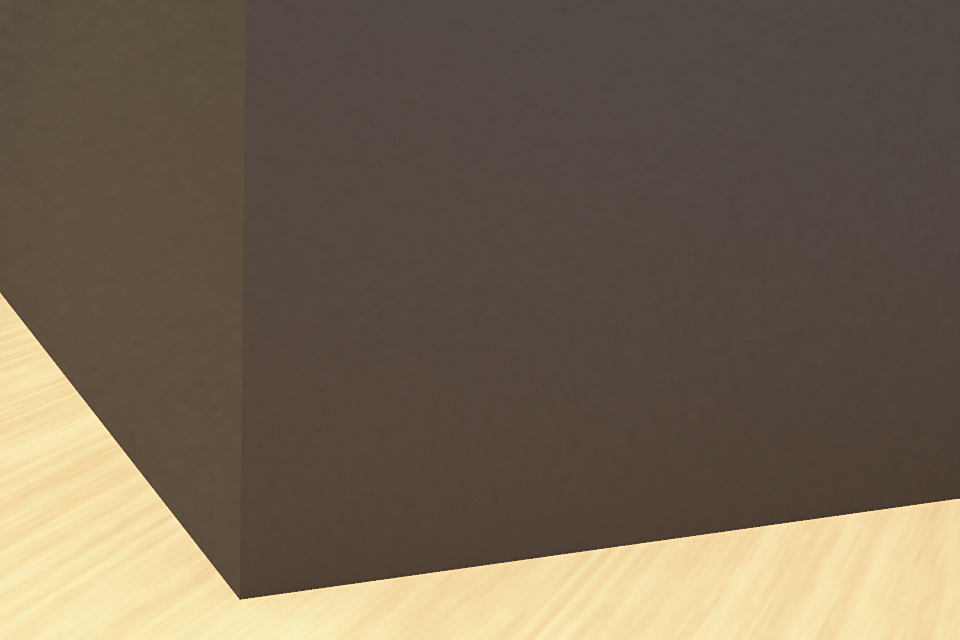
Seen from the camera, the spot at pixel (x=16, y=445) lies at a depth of 304 millimetres.
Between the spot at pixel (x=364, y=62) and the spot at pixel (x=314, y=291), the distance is 33 millimetres.
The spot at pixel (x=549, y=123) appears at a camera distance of 246 millimetres.
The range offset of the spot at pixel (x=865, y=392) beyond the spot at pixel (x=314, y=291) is 47 millimetres.
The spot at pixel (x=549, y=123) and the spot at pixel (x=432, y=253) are 26 millimetres apart.
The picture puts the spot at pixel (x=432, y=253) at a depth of 243 millimetres.
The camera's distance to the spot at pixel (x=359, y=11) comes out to 229 millimetres.
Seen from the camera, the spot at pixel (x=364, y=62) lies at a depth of 231 millimetres.
